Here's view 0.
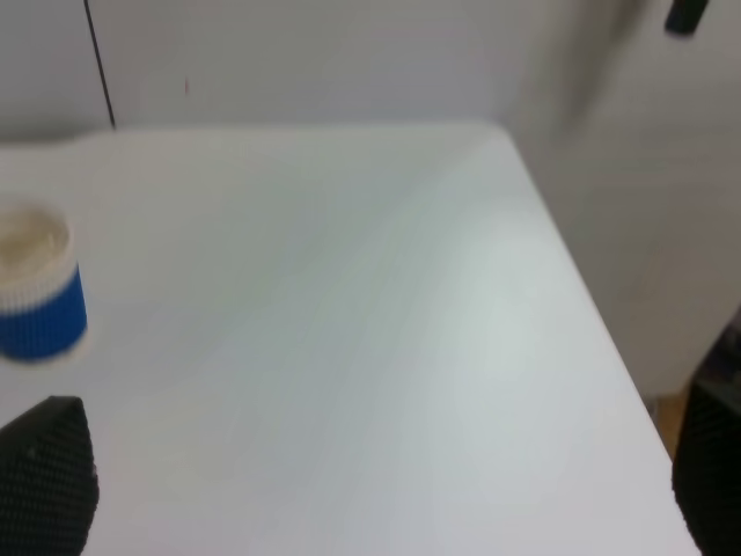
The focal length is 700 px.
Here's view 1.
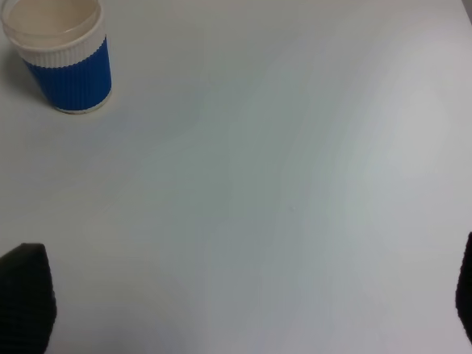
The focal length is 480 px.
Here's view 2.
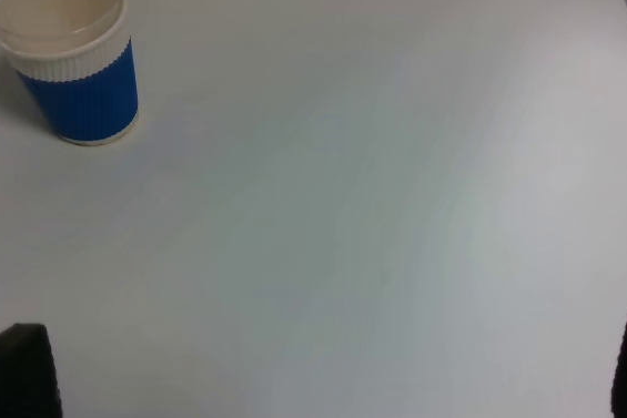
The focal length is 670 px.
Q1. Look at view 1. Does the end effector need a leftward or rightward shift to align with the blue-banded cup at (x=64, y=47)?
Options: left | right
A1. left

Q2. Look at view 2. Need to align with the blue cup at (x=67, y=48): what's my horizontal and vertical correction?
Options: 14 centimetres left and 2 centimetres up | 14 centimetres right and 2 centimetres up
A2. 14 centimetres left and 2 centimetres up

